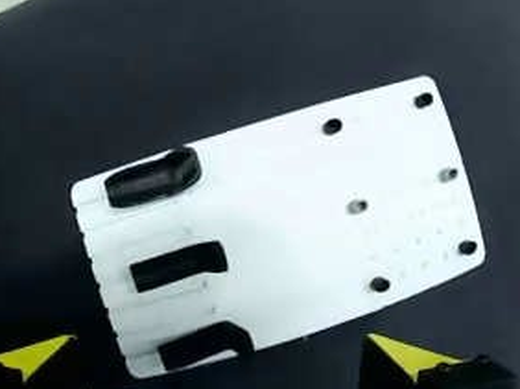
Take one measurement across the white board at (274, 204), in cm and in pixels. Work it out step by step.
True span ≈ 15.8 cm
Edges: (250, 125), (313, 333)
Span in pixels = √((313 - 250)² + (333 - 125)²) = 217 px
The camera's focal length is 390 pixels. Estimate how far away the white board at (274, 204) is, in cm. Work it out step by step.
Distance = focal length × true span / span in pixels = 390 × 15.8 / 217 = 28.4 cm
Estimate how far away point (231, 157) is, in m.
0.275
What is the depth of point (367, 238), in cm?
27.2
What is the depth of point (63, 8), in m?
0.288
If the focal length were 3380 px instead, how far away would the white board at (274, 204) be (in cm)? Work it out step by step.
Distance = focal length × true span / span in pixels = 3380 × 15.8 / 217 = 246.1 cm
